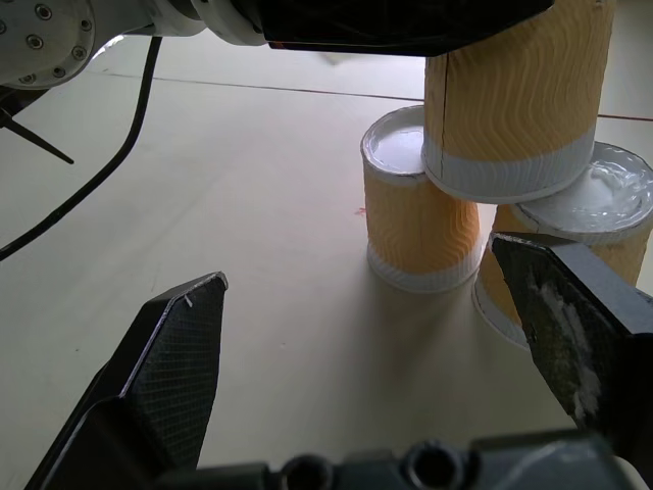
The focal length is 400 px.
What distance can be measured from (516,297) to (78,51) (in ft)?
0.635

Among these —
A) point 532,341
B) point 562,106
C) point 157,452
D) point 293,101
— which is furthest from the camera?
point 293,101

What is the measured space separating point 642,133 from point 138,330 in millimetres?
334

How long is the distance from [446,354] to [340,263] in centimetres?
8.7

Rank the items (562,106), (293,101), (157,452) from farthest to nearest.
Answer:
1. (293,101)
2. (562,106)
3. (157,452)

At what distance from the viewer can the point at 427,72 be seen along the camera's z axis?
0.146 m

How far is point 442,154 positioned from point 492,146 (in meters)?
0.021

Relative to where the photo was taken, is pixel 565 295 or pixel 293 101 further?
pixel 293 101

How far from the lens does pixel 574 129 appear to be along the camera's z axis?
0.135 metres

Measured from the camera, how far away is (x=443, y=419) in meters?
0.188

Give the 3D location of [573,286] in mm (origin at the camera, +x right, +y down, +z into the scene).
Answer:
(43, 7, 68)

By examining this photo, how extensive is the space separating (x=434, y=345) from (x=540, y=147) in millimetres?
116

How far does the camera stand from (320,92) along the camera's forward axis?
16.06 inches

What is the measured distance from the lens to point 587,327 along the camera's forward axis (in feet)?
0.216

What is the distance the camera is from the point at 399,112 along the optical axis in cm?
20.8

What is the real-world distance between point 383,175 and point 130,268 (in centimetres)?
21.2

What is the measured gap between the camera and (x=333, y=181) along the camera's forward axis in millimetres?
314

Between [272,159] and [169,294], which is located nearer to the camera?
[169,294]

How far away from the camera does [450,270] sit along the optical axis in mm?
224

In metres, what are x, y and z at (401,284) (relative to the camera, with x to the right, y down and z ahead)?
(0.047, 0.024, 0.236)

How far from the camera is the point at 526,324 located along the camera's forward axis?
0.088 metres

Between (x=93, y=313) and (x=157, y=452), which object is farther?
(x=93, y=313)

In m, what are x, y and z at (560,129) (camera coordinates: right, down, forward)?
(0.080, -0.038, 0.133)
